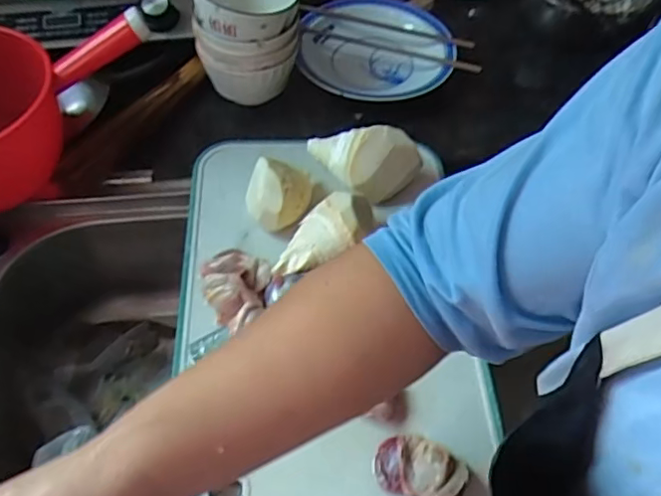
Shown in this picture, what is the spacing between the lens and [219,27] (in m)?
0.583

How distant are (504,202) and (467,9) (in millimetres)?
662

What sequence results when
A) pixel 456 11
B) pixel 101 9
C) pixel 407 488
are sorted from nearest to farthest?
pixel 407 488 < pixel 101 9 < pixel 456 11

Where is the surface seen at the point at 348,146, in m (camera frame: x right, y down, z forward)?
(0.018, -0.103, 0.579)

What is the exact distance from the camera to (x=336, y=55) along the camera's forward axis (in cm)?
73.6

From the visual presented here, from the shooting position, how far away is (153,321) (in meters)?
0.707

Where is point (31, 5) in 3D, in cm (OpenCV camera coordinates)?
(-35.4, -28.7, 66.1)

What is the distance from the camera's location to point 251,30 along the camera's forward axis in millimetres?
587

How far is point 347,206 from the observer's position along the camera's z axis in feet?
1.677

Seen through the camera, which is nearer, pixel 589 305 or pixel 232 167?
pixel 589 305

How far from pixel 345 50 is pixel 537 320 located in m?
0.538

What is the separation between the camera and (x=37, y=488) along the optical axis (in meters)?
0.240

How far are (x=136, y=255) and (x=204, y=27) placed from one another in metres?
0.279

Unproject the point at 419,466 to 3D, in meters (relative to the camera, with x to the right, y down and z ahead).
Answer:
(0.070, 0.173, 0.452)

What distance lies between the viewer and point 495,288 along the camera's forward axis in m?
0.277

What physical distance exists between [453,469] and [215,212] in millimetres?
334

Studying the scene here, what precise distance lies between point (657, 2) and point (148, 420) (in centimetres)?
81.0

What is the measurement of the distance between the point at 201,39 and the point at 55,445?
1.412 ft

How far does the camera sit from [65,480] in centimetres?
24.4

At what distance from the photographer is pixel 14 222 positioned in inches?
23.64

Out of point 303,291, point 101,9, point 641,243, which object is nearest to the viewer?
point 641,243

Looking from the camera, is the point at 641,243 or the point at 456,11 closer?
the point at 641,243

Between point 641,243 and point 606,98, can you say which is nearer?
point 641,243
